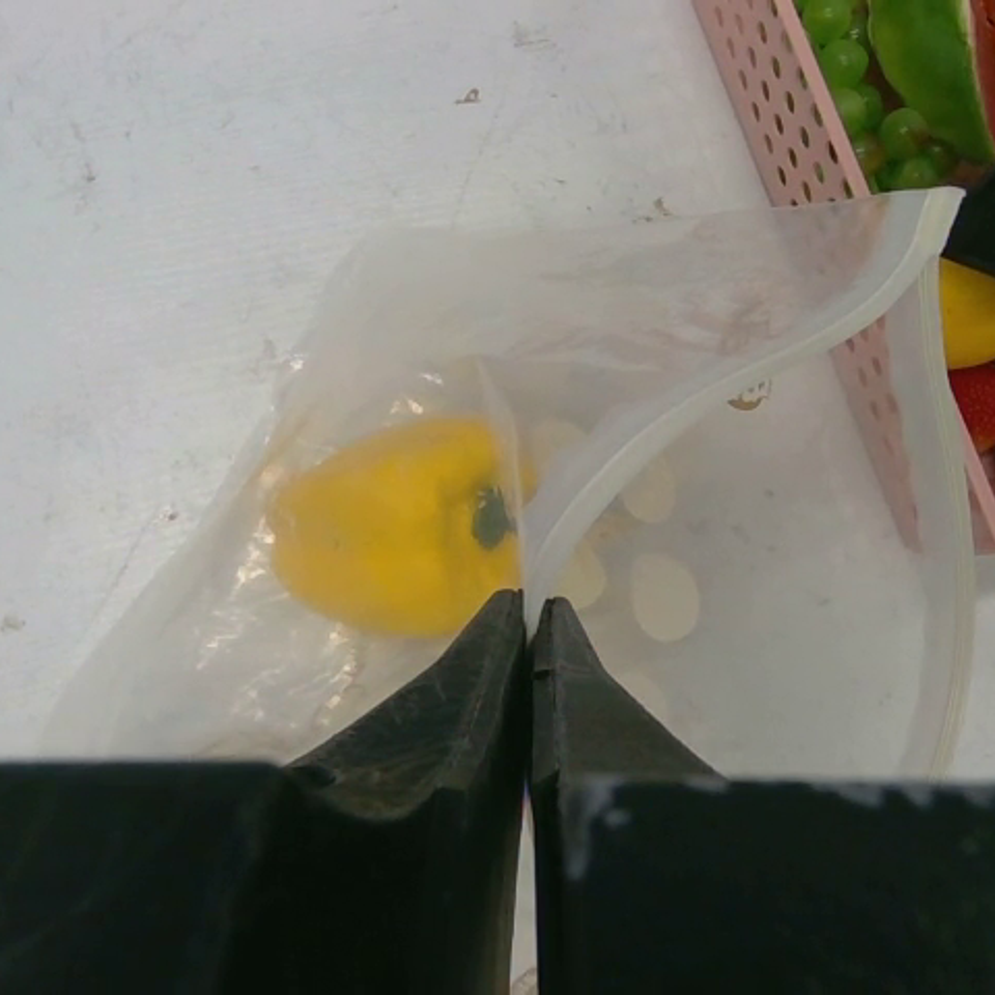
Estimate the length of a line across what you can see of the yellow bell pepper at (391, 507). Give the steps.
Physical span ≈ 6.7 cm
Edge pixels: (388, 430), (398, 635)
Apparent span = √((398 − 388)² + (635 − 430)²) = 205 px
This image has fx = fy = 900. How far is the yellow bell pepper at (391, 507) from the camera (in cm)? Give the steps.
Depth = focal length × physical span ÷ apparent span = 900 × 6.7 ÷ 205 = 29.4 cm
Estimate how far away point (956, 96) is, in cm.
33.7
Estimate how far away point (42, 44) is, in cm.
37.0
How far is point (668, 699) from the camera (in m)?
0.359
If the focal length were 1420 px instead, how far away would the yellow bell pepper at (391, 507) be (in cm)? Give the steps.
Depth = focal length × physical span ÷ apparent span = 1420 × 6.7 ÷ 205 = 46.4 cm
